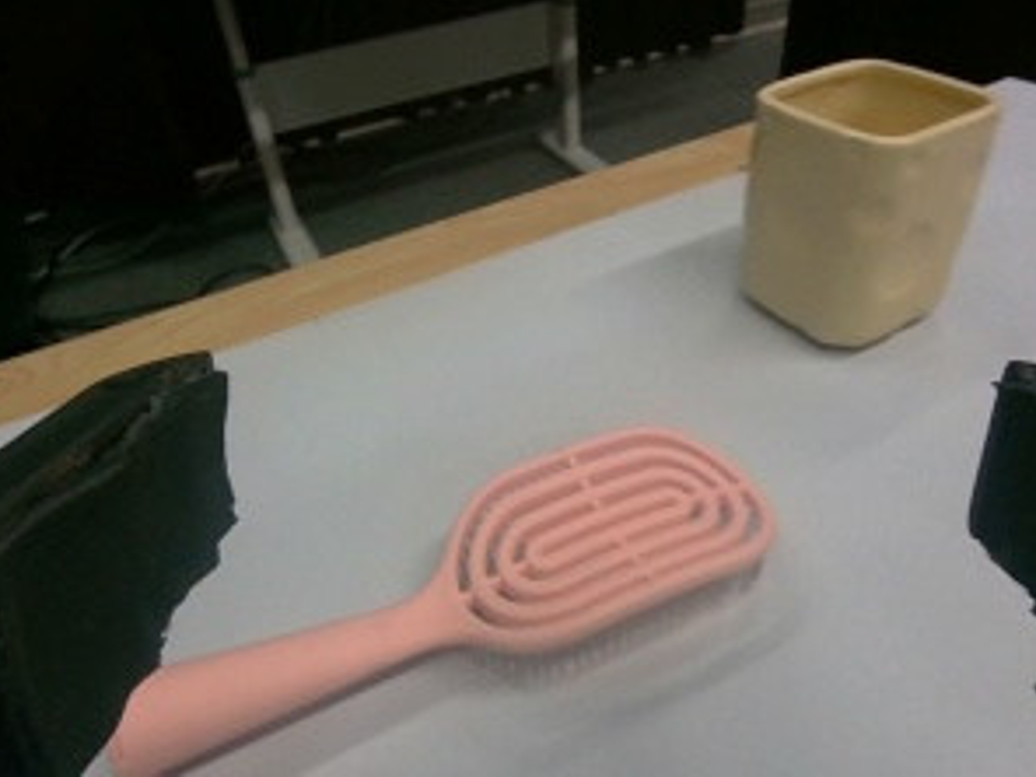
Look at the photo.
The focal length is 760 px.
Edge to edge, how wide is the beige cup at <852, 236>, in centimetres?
10.2 centimetres
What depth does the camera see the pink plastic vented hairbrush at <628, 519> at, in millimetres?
264 millimetres
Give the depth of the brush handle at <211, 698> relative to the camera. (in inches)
9.0 inches
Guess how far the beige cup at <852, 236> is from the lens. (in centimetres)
32.7 centimetres
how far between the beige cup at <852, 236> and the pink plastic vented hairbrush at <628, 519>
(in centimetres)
16.4 centimetres
